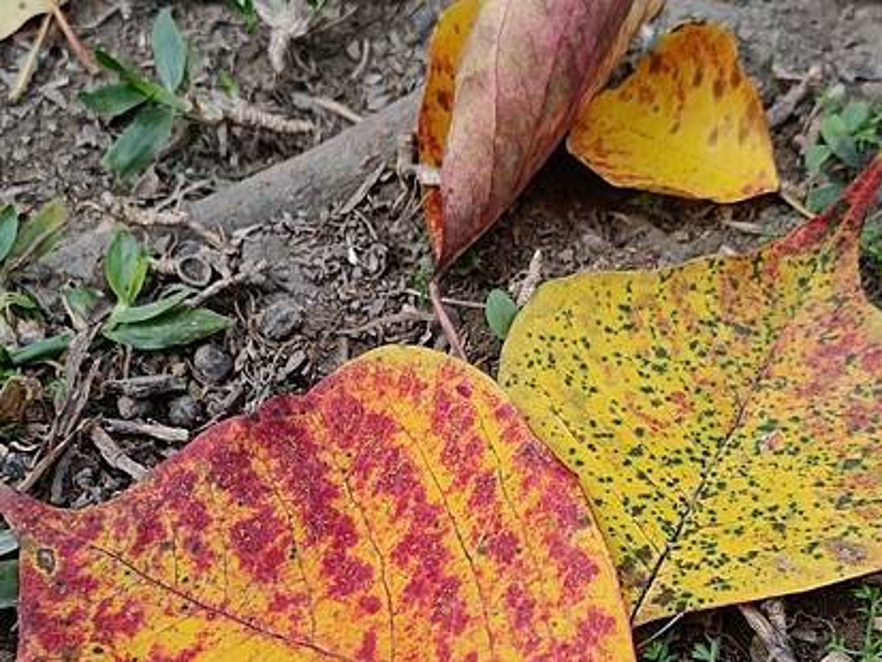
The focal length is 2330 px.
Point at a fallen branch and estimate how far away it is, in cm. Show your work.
Pixel: (272, 188)
Endpoints: (54, 270), (413, 124)
Apparent span = sqrt((413 - 54)**2 + (270 - 124)**2) = 388 px
Actual span ~ 4.8 cm
Depth = focal length * actual span / apparent span = 2330 * 4.8 / 388 = 28.8 cm
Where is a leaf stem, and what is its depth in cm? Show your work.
Pixel: (447, 323)
Endpoints: (430, 282), (466, 361)
Apparent span = sqrt((466 - 430)**2 + (361 - 282)**2) = 87 px
Actual span ~ 1.0 cm
Depth = focal length * actual span / apparent span = 2330 * 1.0 / 87 = 26.8 cm
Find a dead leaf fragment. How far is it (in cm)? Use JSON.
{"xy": [315, 631], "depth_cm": 23.6}
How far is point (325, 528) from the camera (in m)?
0.242
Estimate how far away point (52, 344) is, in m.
0.272
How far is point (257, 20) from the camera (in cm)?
30.4
